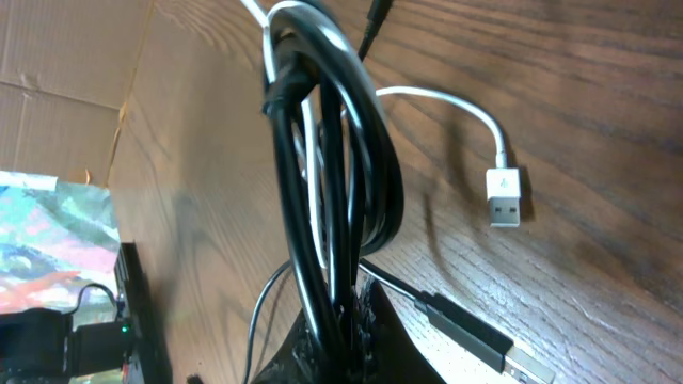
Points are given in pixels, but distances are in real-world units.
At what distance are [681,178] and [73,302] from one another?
132.6 cm

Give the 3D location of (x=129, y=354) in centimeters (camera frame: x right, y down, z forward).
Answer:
(-27.7, 21.8, 45.5)

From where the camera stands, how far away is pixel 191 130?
18.91 inches

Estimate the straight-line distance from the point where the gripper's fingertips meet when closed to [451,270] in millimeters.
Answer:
102

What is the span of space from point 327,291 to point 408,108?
16.2 centimetres

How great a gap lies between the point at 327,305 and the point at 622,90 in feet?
0.48

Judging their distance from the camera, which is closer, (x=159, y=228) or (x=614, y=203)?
(x=614, y=203)

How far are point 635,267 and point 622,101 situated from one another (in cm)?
6.4

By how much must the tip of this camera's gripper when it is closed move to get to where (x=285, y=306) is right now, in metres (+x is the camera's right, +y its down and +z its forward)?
(-0.042, 0.058, 0.181)

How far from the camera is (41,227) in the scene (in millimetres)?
877

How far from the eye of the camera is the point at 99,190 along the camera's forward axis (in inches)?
35.86

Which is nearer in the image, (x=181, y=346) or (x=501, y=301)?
(x=501, y=301)

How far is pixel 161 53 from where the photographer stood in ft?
2.14

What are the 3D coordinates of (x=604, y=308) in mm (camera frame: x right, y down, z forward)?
(101, 45, 130)

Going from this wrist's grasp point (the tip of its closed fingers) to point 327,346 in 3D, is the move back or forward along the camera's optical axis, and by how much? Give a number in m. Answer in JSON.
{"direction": "back", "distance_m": 0.027}

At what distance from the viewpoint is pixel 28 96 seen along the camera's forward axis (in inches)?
29.01

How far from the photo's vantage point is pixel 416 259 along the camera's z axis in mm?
193

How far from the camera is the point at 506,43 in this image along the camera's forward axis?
0.561 feet

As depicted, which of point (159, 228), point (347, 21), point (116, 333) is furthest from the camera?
point (159, 228)

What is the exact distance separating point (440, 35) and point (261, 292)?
0.786ft

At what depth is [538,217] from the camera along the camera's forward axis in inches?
5.95

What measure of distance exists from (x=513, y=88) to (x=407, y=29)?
0.281 feet

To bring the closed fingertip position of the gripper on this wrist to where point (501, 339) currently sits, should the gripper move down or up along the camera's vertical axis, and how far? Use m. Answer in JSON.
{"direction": "down", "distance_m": 0.033}

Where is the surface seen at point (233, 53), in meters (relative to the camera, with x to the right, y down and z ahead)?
(-0.125, -0.162, 0.411)

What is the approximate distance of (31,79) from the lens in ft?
2.38

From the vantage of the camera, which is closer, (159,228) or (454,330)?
(454,330)

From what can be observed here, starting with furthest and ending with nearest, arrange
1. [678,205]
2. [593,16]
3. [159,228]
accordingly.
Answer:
[159,228], [593,16], [678,205]
